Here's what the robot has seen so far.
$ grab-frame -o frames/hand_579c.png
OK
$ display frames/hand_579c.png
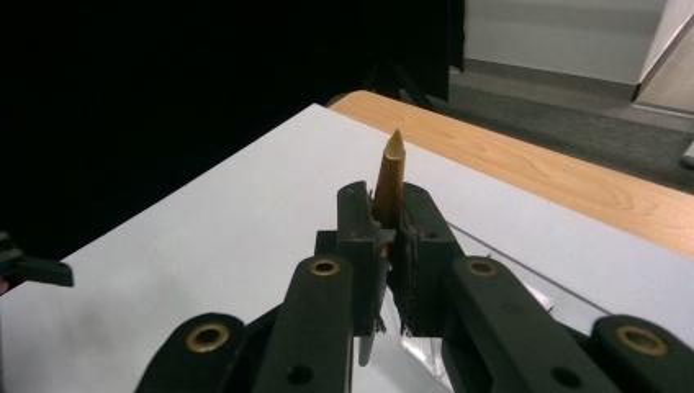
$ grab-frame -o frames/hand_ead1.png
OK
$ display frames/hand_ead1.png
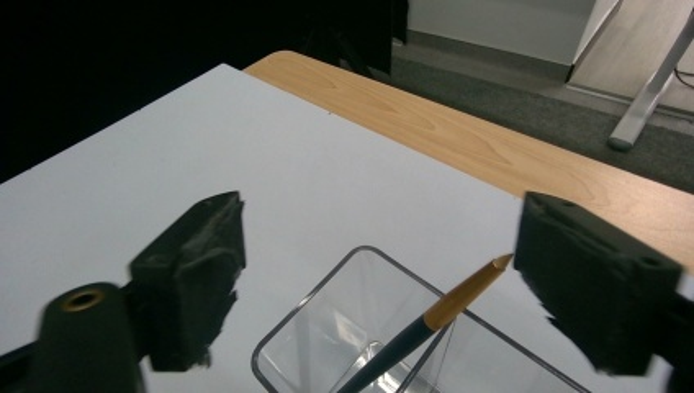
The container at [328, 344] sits 0.160 m from the camera.
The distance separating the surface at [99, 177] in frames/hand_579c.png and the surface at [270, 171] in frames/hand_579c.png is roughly 0.596 m.
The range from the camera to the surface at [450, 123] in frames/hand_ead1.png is 0.377 m.
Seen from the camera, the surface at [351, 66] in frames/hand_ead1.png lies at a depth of 1.399 m.
